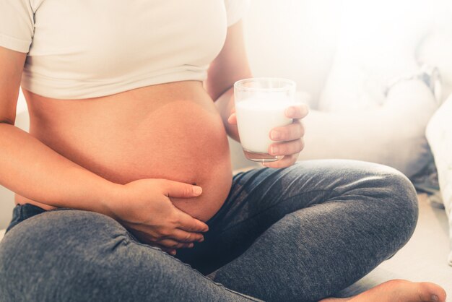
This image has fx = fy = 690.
**To grasp the glass of milk seen at (261, 113), what opening width is needed? Use centimetres. Return JSON.**
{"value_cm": 6.8}

**For this image, determine the depth of the glass of milk seen at (261, 113). Use centimetres. Return JSON.**
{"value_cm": 79.9}

**Could you tell me how long the glass of milk seen at (261, 113) is in the real world? Use centimetres. Return JSON.**
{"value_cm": 10.0}

